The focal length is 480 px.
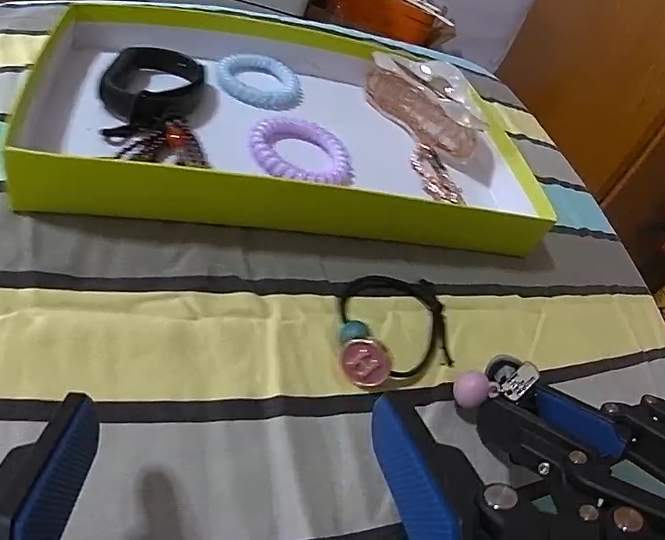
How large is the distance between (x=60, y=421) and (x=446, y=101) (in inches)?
10.40

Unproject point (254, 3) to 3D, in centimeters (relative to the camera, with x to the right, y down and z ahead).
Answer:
(-14.3, -57.5, 91.0)

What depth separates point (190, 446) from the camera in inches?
5.64

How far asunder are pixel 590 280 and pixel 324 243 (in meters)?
0.196

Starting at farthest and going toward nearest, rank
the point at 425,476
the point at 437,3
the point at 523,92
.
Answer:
the point at 437,3 → the point at 523,92 → the point at 425,476

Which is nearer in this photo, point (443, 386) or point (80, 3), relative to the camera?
point (443, 386)

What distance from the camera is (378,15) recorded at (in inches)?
43.99

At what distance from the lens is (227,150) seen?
23.0 centimetres

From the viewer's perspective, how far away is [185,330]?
167mm

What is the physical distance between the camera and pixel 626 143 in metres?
0.707

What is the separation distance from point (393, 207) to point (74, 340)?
0.142 m

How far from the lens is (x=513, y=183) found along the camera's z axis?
0.287 metres

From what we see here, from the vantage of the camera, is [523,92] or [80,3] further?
[523,92]

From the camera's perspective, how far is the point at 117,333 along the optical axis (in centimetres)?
15.5

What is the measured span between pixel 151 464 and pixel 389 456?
0.077 metres

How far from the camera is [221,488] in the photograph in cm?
13.9

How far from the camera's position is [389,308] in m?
0.211

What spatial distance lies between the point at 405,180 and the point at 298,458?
171 mm

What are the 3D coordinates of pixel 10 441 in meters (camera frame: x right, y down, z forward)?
(-0.098, 0.055, 0.118)

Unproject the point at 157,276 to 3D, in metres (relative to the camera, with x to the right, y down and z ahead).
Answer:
(-0.067, 0.002, 0.175)

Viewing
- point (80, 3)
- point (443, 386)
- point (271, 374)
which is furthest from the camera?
point (80, 3)

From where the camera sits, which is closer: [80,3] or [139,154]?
[139,154]

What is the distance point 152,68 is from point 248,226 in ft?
0.425
